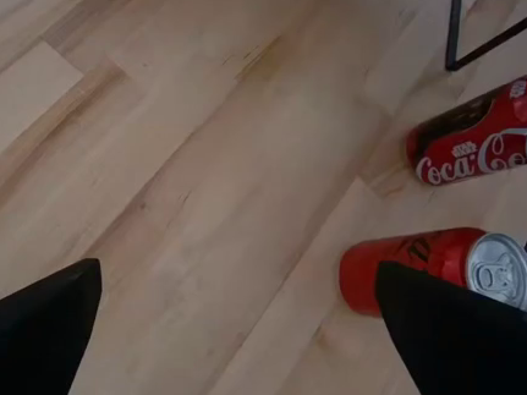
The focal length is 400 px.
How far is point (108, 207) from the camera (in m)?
0.299
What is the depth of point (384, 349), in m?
0.345
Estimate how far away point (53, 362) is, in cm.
8.1
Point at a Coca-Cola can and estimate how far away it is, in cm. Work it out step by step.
Pixel: (511, 129)
Edges: (485, 93), (515, 166)
Span in the image = sqrt((515 - 485)^2 + (166 - 93)^2) = 79 px
Real span: about 6.2 cm
Distance from the camera = focal length * real span / span in the image = 400 * 6.2 / 79 = 31.4 cm
